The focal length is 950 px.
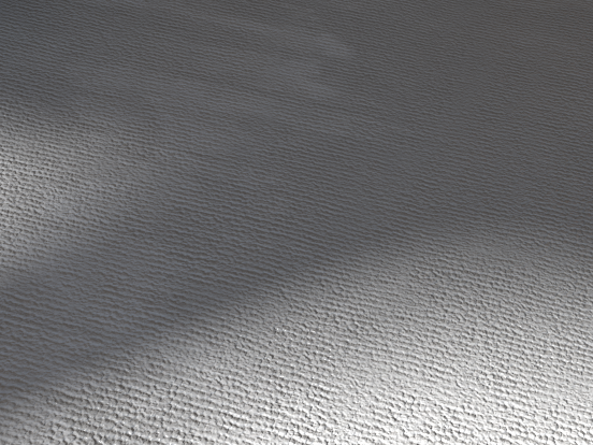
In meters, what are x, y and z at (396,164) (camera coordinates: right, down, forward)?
(0.19, -0.11, 1.76)

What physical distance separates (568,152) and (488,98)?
0.68ft

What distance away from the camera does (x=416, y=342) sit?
4.85 feet

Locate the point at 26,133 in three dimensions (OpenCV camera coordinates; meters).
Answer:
(-0.49, -0.16, 1.80)

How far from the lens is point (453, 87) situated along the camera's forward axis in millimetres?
1914

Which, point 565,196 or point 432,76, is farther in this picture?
point 432,76

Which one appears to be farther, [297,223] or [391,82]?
[391,82]

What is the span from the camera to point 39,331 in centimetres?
149

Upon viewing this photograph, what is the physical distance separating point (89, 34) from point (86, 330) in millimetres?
768

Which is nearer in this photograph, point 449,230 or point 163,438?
point 163,438

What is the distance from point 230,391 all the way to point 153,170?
49cm

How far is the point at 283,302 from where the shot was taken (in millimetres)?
1529

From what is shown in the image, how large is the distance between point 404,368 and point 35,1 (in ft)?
3.89

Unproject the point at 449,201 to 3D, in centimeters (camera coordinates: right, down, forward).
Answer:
(27, -4, 169)

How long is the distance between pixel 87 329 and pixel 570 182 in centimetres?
88

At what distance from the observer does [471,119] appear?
185 centimetres

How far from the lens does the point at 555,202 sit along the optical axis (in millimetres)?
1691

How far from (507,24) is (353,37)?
355 mm

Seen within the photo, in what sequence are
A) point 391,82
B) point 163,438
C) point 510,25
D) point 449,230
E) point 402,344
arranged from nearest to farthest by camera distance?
point 163,438
point 402,344
point 449,230
point 391,82
point 510,25

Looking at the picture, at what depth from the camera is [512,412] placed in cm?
139

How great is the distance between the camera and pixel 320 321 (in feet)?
4.94

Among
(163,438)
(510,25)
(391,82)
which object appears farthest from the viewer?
(510,25)

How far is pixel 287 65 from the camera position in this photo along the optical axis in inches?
77.0
